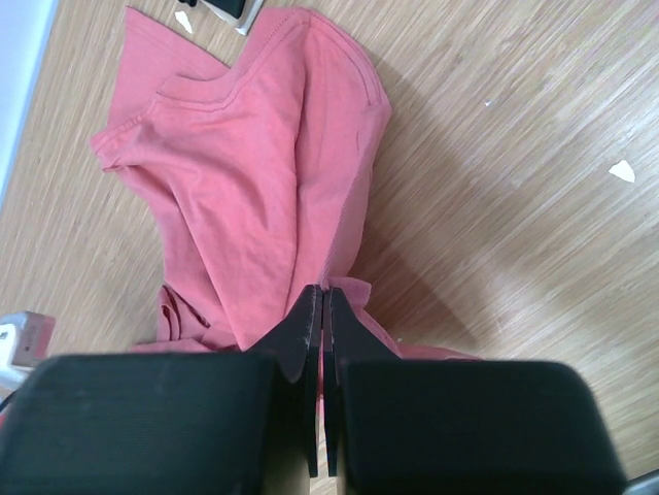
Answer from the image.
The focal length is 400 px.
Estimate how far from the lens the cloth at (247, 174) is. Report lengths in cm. Around 35.0cm.
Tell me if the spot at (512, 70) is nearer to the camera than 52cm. Yes.
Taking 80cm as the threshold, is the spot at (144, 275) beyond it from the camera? No.
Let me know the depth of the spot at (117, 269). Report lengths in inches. Maybe 19.6in.
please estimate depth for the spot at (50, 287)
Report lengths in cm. 59.1cm from the camera.
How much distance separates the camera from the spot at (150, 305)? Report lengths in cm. About 47.6cm from the camera.
